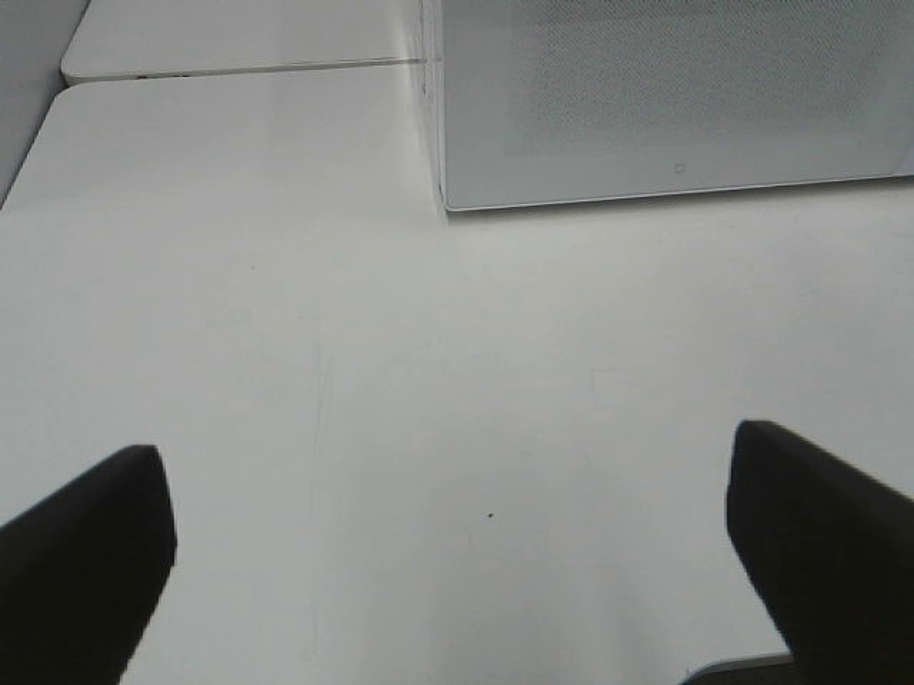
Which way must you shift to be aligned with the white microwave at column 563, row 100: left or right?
My answer: right.
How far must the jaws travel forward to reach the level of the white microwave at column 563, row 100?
15.2 in more.
